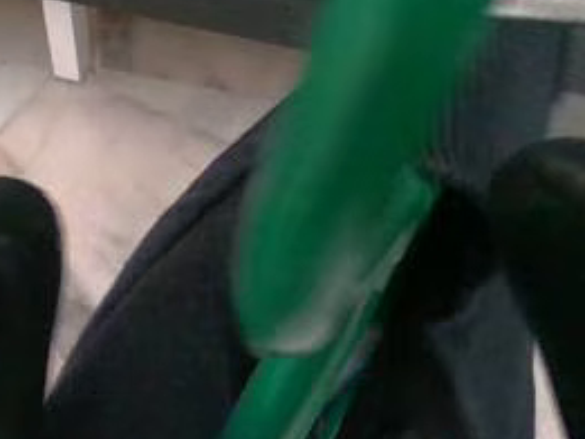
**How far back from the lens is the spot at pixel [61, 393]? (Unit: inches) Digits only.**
3.9

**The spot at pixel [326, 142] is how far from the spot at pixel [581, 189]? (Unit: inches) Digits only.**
1.2

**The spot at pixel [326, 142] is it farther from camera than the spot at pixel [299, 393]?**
no

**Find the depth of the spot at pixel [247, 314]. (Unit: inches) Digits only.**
3.3

